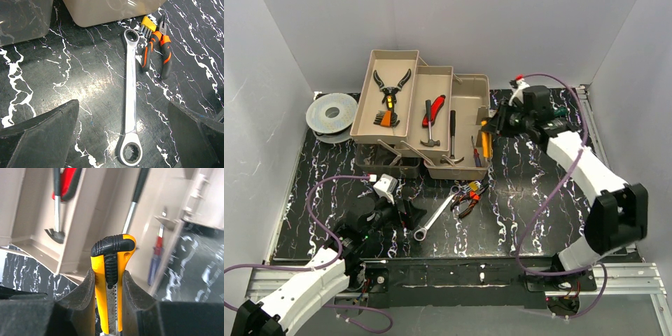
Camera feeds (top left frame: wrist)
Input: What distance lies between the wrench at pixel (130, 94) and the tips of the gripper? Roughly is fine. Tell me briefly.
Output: approx 4in
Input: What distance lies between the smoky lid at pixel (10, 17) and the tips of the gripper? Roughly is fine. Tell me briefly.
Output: approx 6in
